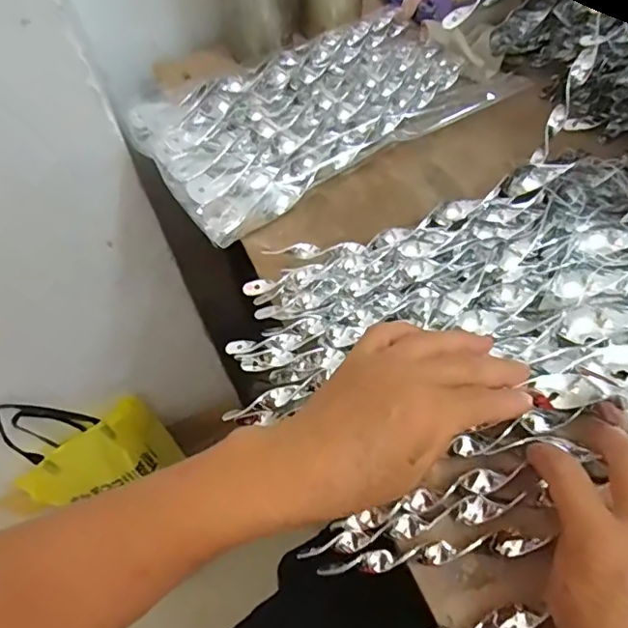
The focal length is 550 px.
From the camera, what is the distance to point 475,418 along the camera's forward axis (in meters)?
0.280

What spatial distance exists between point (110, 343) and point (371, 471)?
1.873ft

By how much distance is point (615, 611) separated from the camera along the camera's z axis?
0.243 meters

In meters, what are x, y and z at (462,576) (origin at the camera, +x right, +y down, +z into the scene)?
(0.086, 0.152, 0.318)

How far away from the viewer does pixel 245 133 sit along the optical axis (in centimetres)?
44.9

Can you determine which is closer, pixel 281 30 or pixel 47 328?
pixel 281 30

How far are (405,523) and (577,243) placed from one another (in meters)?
0.215

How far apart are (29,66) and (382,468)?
37.8 centimetres

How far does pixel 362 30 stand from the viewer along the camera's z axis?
1.822ft

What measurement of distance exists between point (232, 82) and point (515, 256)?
1.000 feet

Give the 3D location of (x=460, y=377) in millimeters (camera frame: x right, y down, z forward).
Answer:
(76, 33, 284)

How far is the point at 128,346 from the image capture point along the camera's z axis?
29.75 inches

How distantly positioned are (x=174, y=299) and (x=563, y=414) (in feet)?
1.679

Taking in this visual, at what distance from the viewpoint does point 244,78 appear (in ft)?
1.672

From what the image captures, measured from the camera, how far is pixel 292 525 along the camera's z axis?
9.93 inches

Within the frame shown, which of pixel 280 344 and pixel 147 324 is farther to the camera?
pixel 147 324

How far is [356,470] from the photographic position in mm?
254

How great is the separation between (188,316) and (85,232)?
0.721ft

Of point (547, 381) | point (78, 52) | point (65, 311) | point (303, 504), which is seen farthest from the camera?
point (65, 311)

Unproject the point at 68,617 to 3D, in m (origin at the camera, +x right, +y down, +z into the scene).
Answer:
(-0.108, 0.133, 0.239)

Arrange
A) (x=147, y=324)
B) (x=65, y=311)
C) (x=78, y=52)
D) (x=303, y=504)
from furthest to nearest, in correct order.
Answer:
1. (x=147, y=324)
2. (x=65, y=311)
3. (x=78, y=52)
4. (x=303, y=504)

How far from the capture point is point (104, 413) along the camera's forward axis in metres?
0.820

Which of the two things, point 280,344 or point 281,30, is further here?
point 281,30
